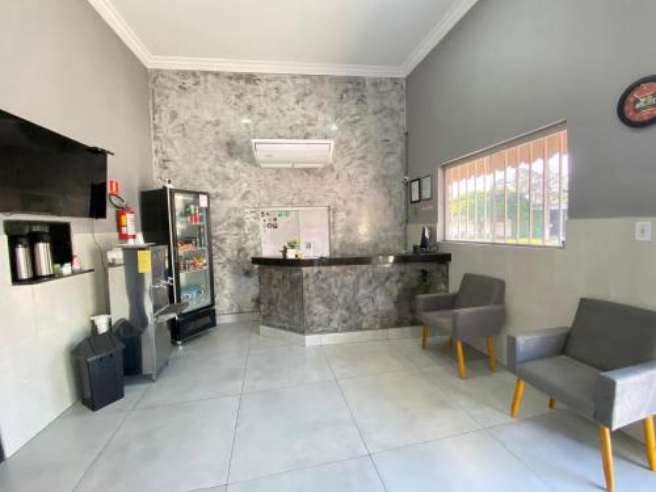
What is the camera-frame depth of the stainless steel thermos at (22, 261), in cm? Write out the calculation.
Opposite edges: (20, 235), (25, 281)
Actual size across the line of sight ≈ 30.5 cm
Apparent size = √((25 − 20)² + (281 − 235)²) = 46 px
Focal length ≈ 290 px
Depth = focal length × actual size ÷ apparent size = 290 × 30.5 ÷ 46 = 192.3 cm
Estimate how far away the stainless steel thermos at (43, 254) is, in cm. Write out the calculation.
Opposite edges: (40, 230), (44, 278)
Actual size across the line of sight ≈ 33.6 cm
Apparent size = √((44 − 40)² + (278 − 230)²) = 48 px
Depth = focal length × actual size ÷ apparent size = 290 × 33.6 ÷ 48 = 203.0 cm
